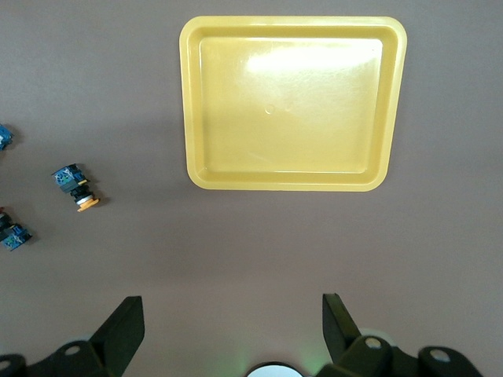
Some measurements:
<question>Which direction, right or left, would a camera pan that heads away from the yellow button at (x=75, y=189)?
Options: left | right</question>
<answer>right</answer>
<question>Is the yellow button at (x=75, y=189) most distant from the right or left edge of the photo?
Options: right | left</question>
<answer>right</answer>
